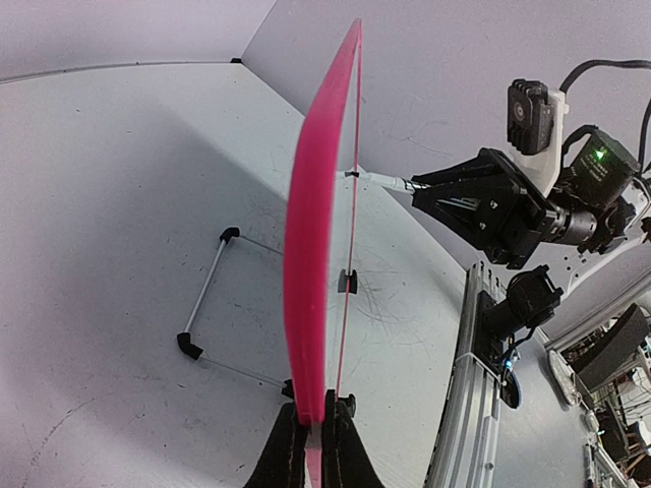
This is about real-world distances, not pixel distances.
What distance is there between pixel column 59, row 436 and pixel column 506, row 262?
14.6 inches.
What's the camera depth reading for pixel column 593, row 146?
8.9 inches.
nearer the camera? pixel column 92, row 235 or pixel column 530, row 175
Pixel column 530, row 175.
Camera distance of pixel column 59, row 436?
6.5 inches.
If I drew a straight line from pixel column 545, row 340 to pixel column 593, row 146, how long would it be?
28.3 inches.
Camera distance of pixel column 360, row 225?
22.3 inches.
Does the gap between the lens and pixel column 545, row 340 exceed 50 inches?
No.
Let me check the distance from pixel column 360, row 225 to pixel column 92, row 235.
15.9 inches.
